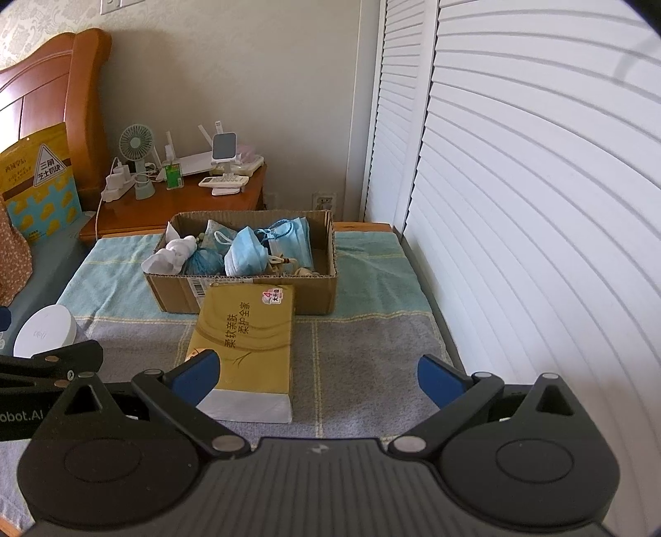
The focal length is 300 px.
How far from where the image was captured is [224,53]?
2.297ft

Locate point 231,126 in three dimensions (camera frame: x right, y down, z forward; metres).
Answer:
(-0.284, -0.499, 0.862)

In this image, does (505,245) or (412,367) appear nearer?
(505,245)

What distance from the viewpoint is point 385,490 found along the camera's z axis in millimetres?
43

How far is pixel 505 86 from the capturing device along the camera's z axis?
20.6cm

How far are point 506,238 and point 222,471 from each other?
28.6 cm

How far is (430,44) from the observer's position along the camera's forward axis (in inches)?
12.66

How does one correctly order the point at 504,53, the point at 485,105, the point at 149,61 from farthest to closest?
the point at 149,61
the point at 485,105
the point at 504,53

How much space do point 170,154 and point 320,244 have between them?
0.57 m

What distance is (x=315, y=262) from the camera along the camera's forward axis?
0.43 m

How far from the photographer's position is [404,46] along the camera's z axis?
514 millimetres

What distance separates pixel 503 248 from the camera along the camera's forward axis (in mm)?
252

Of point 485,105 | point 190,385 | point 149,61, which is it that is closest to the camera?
point 190,385

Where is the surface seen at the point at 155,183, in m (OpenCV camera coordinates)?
(-0.502, -0.303, 0.807)

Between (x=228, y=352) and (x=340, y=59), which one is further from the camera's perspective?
(x=340, y=59)

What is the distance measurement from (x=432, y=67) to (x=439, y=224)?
237 mm

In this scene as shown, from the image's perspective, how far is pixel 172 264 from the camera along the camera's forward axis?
332 millimetres

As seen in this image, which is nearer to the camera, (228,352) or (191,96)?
(228,352)

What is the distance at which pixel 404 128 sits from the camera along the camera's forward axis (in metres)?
0.59

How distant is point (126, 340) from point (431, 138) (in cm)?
49.1

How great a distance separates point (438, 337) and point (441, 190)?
192mm

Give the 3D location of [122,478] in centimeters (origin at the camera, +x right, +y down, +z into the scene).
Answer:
(-3.6, 3.6, 3.9)

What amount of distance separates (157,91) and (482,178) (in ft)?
3.19
